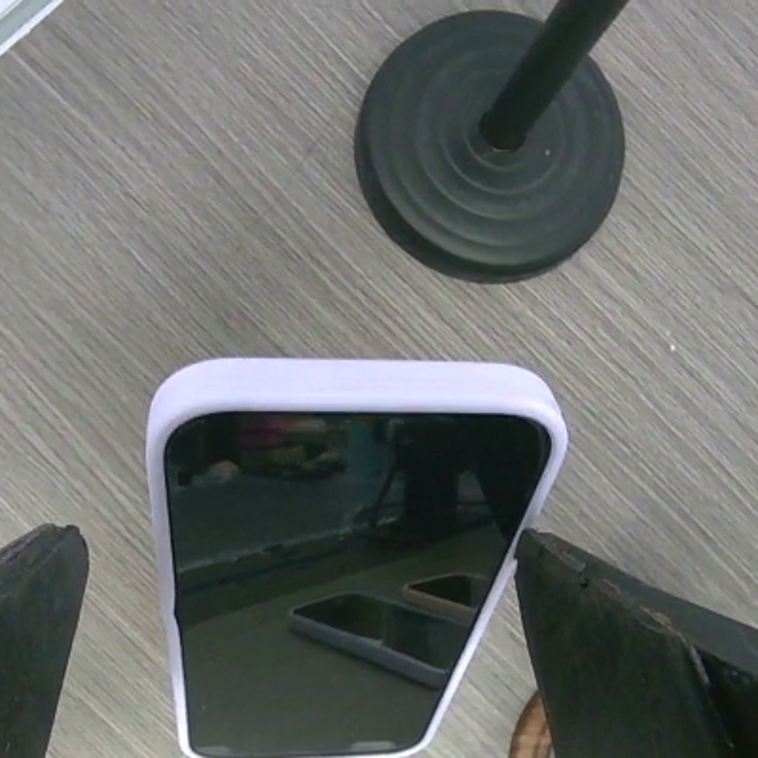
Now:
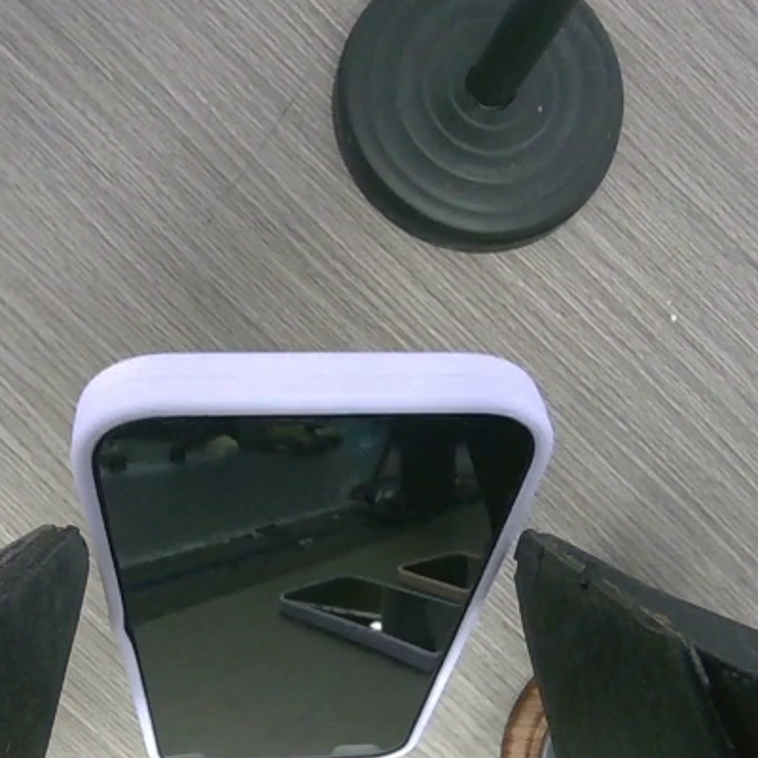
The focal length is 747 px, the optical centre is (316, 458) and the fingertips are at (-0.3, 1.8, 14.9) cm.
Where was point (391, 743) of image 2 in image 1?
[406, 741]
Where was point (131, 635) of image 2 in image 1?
[180, 629]
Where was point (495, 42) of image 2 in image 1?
[507, 91]
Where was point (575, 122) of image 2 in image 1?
[580, 164]
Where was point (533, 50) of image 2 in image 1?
[543, 97]
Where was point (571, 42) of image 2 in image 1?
[577, 92]
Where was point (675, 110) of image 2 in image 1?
[673, 156]
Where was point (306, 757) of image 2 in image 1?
[326, 751]
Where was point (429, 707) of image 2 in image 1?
[441, 710]
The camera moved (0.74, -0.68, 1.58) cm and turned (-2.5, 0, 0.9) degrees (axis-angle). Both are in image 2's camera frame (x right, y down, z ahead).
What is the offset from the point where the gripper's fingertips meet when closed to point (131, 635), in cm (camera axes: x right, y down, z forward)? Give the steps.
Match in image 1: (180, 629)
Lens distortion: small
Without the rotation = (180, 629) rotated by (2.5, 0, -0.9) degrees = (184, 597)
Shift in x = 184 - 131 = 53 px
Pixels from centre = 184 - 316 = -132 px
Depth = (focal length · move right - pixels from centre · move ahead) / shift = (747 · 0.74 - (-132) · 1.58) / 53 = (552.78 - (-208.56)) / 53 = 761.34 / 53 = 14.4 cm
Right of the camera = (x - centre x) · depth / focal length = (131 - 316) · 14.4 / 747 = -3.6 cm
Down from the camera = (y - centre y) · depth / focal length = (635 - 458) · 14.4 / 747 = 3.4 cm
From the fingertips = (right, down, depth) - fingertips = (-3.6, 3.4, 14.4) - (-0.3, 1.8, 14.9) = (-3.3, 1.6, -0.5) cm
Would the fingertips close on that exact spot? maybe
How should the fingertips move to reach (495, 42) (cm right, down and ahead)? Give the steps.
Match in image 1: (507, 91)
Lens distortion: small
Without the rotation = (507, 91) rotated by (2.5, 0, -0.9) degrees = (505, 47)
Shift in x = 505 - 495 = 10 px
Pixels from centre = 505 - 316 = 189 px
Depth = (focal length · move right - pixels from centre · move ahead) / shift = (747 · 0.74 - 189 · 1.58) / 10 = (552.78 - 298.62) / 10 = 254.16 / 10 = 25.4 cm
Right of the camera ≈ 6.2 cm
Down from the camera ≈ -14.3 cm
From the fingertips = (right, down, depth) - fingertips = (6.2, -14.3, 25.4) - (-0.3, 1.8, 14.9) = (6.5, -16.1, 10.5) cm
Would the fingertips close on that exact spot? no
